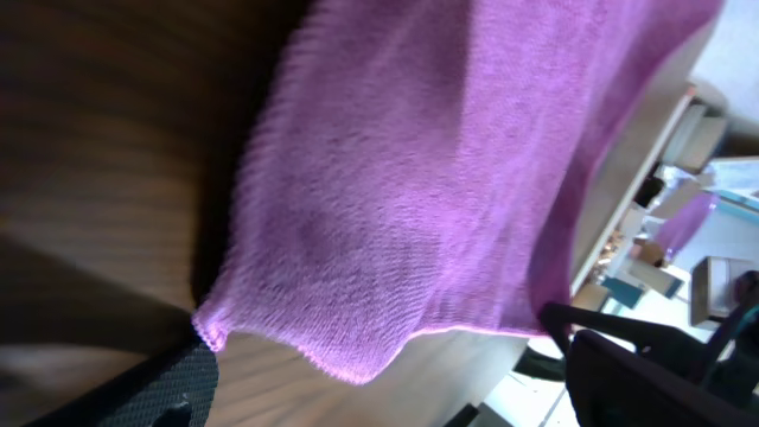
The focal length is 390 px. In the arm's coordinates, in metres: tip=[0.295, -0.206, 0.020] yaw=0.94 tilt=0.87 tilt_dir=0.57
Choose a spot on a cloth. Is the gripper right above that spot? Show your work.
Cloth: at (452, 102)
Spot straight below the gripper: (310, 292)
Offset right in the picture ≈ 0.069 m
Offset up in the picture ≈ 0.032 m
Picture right, in the arm's axes = (cos(yaw), sin(yaw)) = (cos(0.94), sin(0.94)) = (0.590, 0.808)
Picture up, in the arm's axes = (-sin(yaw), cos(yaw)) = (-0.808, 0.590)
Move = offset right · picture right + offset up · picture up = 0.069 · (0.590, 0.808) + 0.032 · (-0.808, 0.590) = (0.015, 0.075) m
New position = tip + move = (0.295, -0.206) + (0.015, 0.075) = (0.310, -0.131) m
Distance to move = √(0.015² + 0.075²) = 0.076 m
Lined up (within 0.02 m)? 0.076 ≥ 0.02, so no
